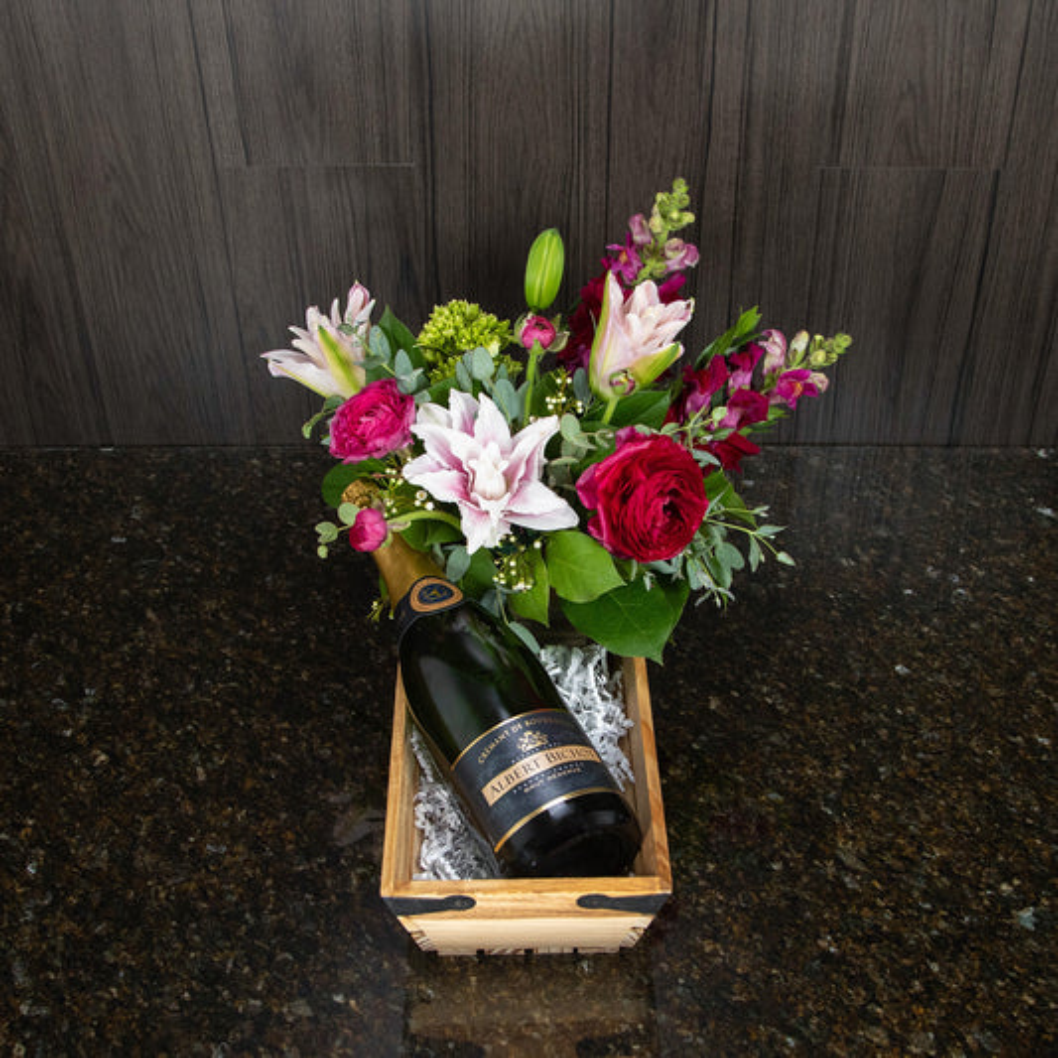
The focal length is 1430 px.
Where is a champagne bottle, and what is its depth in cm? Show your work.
Location: (505, 731)
Endpoints: (382, 548), (596, 874)
Size in the image = sqrt((596 - 382)^2 + (874 - 548)^2) = 390 px
Actual size ≈ 25.0 cm
Depth = focal length * actual size / size in the image = 1430 * 25.0 / 390 = 91.7 cm
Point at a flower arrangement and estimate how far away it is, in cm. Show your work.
Location: (558, 439)
Endpoints: (304, 431), (816, 396)
Size in the image = sqrt((816 - 304)^2 + (431 - 396)^2) = 513 px
Actual size ≈ 34.6 cm
Depth = focal length * actual size / size in the image = 1430 * 34.6 / 513 = 96.4 cm
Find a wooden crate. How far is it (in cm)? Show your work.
Location: (544, 896)
Endpoints: (386, 896), (663, 840)
Size in the image = sqrt((663 - 386)^2 + (896 - 840)^2) = 283 px
Actual size ≈ 17.7 cm
Depth = focal length * actual size / size in the image = 1430 * 17.7 / 283 = 89.4 cm
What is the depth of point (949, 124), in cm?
125.7
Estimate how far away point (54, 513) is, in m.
1.37
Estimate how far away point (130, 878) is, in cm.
100.8
